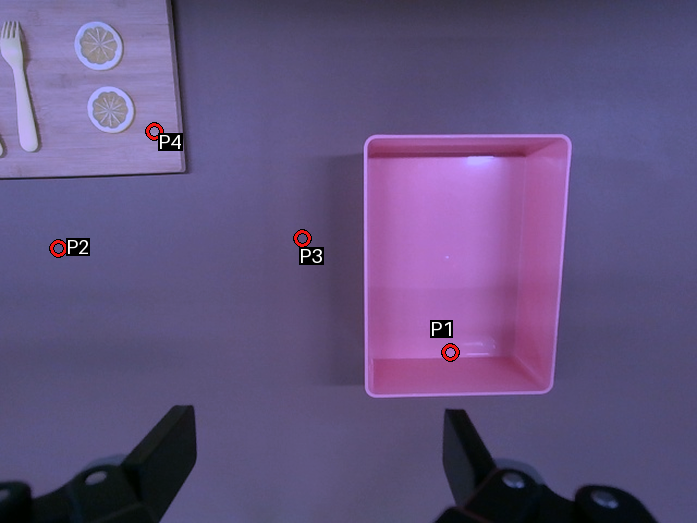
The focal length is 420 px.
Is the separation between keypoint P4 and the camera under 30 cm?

Nope.

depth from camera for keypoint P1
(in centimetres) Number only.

63.0

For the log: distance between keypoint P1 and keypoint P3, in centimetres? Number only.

27.7

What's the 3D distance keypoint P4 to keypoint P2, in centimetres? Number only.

22.2

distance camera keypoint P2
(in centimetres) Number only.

59.7

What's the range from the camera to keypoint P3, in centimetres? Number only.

60.0

